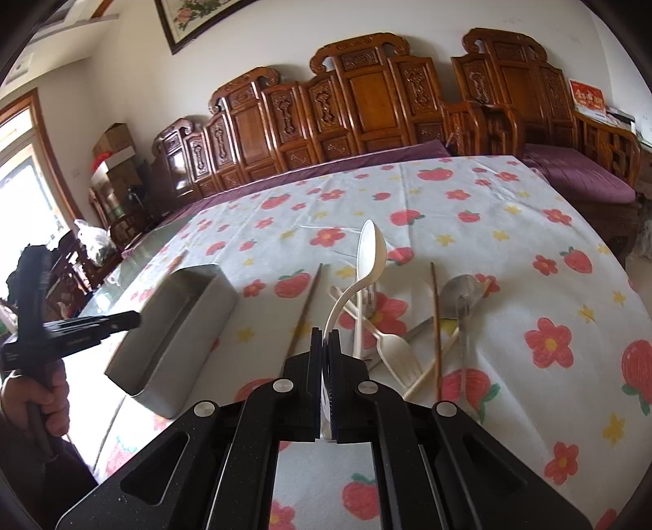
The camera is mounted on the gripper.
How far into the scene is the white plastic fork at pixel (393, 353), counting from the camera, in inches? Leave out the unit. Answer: 7.4
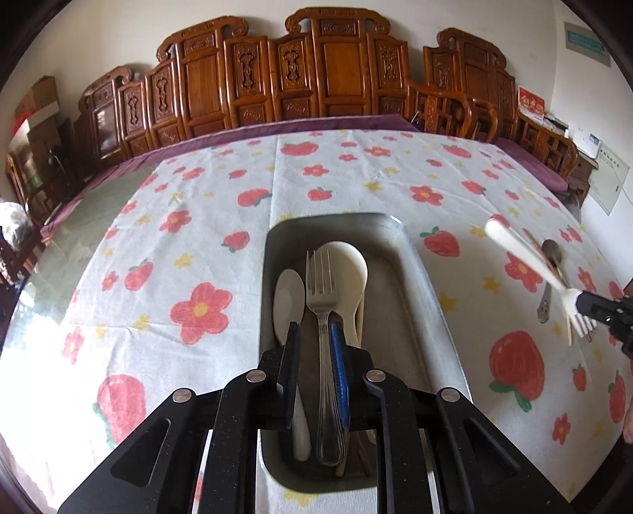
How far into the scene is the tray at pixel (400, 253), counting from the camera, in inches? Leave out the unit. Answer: 8.5
